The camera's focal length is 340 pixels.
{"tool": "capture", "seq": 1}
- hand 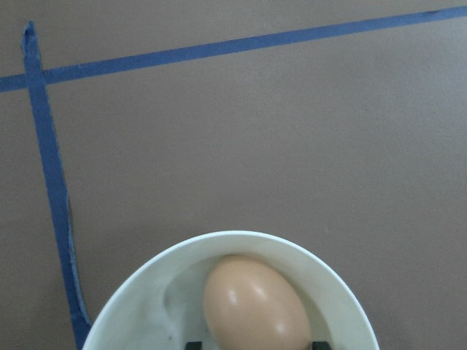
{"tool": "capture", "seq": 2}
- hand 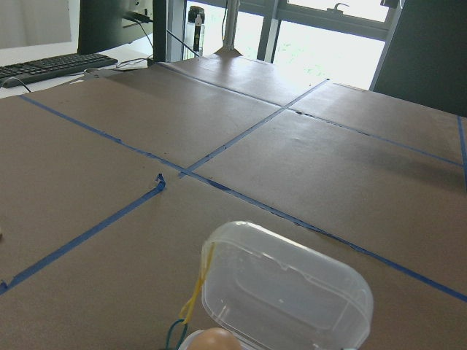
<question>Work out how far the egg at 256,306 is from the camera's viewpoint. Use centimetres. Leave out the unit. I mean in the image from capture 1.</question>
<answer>14.6</answer>
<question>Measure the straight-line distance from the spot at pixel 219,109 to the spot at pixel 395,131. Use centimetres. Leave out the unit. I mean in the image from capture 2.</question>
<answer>41.3</answer>
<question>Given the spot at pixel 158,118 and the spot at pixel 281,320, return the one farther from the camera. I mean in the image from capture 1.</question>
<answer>spot at pixel 158,118</answer>
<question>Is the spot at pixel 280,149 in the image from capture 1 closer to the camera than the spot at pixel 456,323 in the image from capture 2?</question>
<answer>yes</answer>
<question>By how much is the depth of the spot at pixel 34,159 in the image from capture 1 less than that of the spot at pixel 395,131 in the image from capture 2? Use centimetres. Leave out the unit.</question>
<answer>60.6</answer>
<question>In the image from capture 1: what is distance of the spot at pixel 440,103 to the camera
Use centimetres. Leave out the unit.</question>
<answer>24.8</answer>
